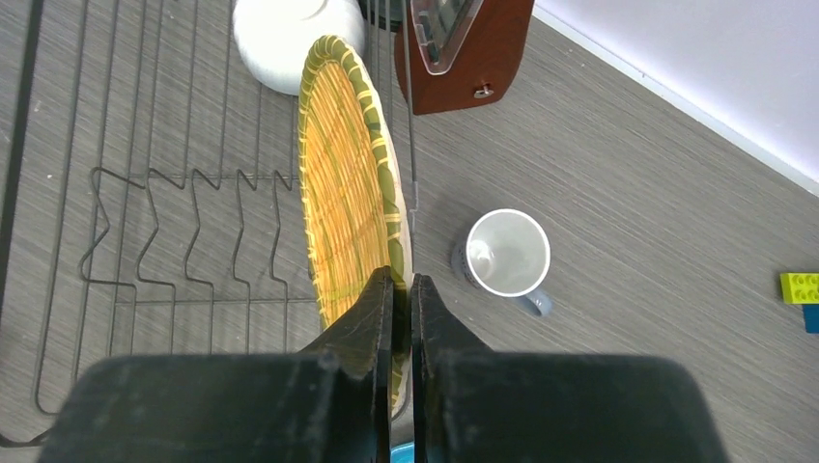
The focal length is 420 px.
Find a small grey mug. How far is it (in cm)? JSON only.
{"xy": [501, 256], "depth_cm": 39.0}
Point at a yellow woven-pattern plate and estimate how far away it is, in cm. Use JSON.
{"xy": [356, 227], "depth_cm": 19.9}
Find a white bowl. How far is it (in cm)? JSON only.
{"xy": [280, 26], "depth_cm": 32.9}
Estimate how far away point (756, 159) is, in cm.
48.0
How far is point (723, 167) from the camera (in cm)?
47.1
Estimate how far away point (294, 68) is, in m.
0.35
